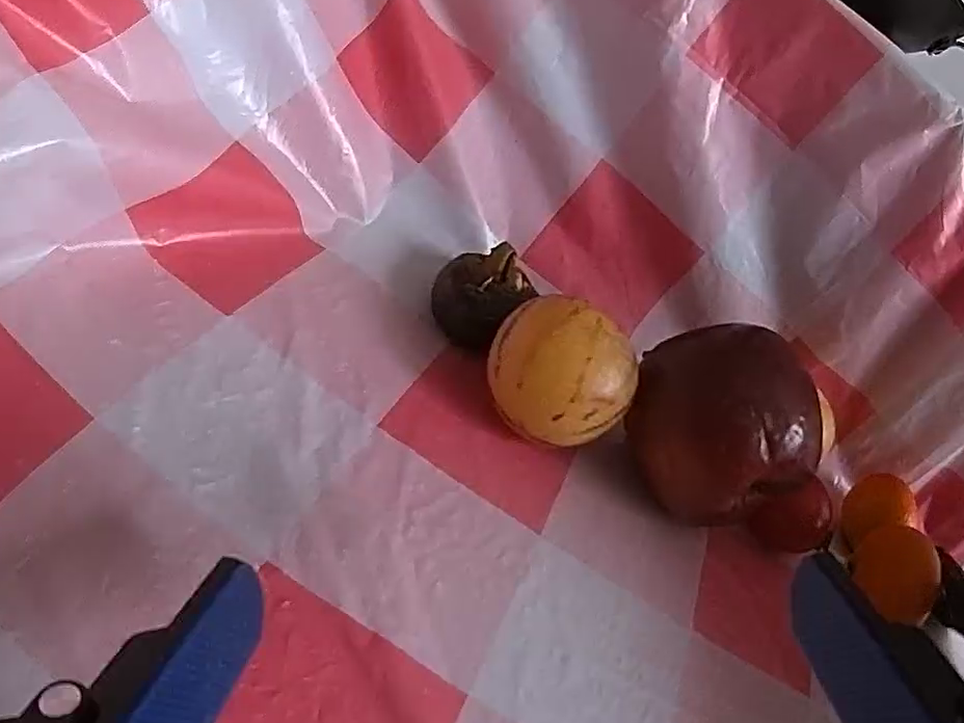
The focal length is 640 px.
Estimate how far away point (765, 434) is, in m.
0.182
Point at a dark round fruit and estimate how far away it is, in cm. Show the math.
Pixel: (475, 300)
Opposite edges: (441, 332), (517, 256)
Apparent size = sqrt((517 - 441)^2 + (332 - 256)^2) = 107 px
Physical size ≈ 3.7 cm
Depth = focal length * physical size / apparent size = 640 * 3.7 / 107 = 22.1 cm
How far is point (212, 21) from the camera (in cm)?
16.4
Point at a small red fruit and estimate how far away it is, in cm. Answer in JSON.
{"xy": [796, 516], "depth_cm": 21.6}
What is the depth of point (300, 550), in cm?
13.9
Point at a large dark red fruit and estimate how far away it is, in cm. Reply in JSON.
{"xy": [725, 421], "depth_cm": 18.3}
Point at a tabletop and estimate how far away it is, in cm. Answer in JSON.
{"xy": [11, 137], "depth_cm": 11.4}
